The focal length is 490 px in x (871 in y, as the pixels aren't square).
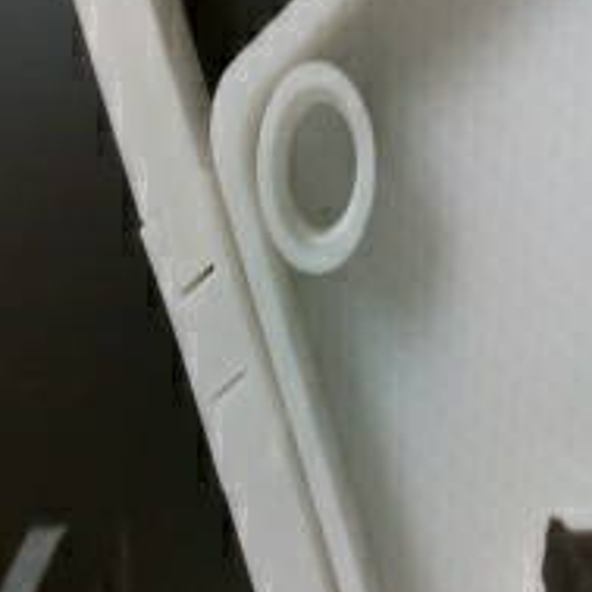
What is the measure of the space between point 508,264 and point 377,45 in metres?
0.06

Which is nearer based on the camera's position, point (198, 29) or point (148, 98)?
point (148, 98)

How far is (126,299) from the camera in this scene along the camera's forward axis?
0.592 ft

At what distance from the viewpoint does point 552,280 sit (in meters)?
0.15

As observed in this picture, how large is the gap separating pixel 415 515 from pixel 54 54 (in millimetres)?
155

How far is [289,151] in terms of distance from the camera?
16.1 cm

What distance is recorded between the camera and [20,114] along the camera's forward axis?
18.0cm

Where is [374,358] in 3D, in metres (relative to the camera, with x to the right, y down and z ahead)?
(0.026, 0.012, 0.166)

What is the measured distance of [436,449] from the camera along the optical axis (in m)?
0.17

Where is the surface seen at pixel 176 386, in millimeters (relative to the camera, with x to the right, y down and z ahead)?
(-43, 19, 181)

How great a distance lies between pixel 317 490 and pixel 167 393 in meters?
0.07

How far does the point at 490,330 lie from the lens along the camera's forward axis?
6.26 inches

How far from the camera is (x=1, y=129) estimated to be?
0.595 ft

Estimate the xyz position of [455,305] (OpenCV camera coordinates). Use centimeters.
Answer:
(5.2, 0.2, 16.0)

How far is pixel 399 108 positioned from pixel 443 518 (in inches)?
3.10

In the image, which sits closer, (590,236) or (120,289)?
(590,236)

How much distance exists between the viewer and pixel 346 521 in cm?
15.0

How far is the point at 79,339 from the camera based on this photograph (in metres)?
0.18

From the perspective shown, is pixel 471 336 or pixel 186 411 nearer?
pixel 471 336

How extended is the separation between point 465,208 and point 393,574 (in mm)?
75

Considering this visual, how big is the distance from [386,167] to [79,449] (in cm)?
12.8
